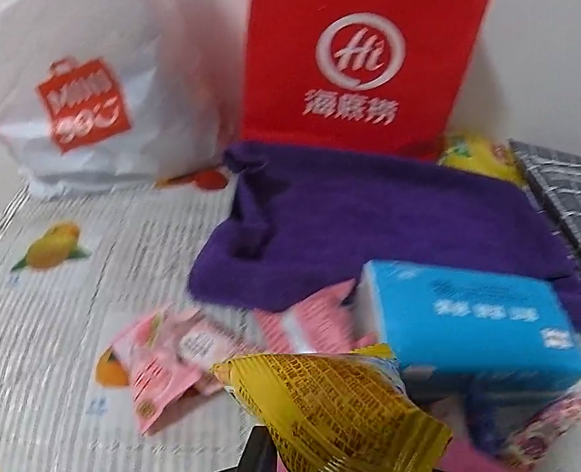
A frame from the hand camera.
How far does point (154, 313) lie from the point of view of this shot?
Its depth is about 23.8 cm.
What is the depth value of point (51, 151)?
I'd say 37.0 cm.
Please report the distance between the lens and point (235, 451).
Maybe 20.8 cm.
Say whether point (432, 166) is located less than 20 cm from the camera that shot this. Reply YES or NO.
NO
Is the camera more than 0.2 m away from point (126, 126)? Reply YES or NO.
YES
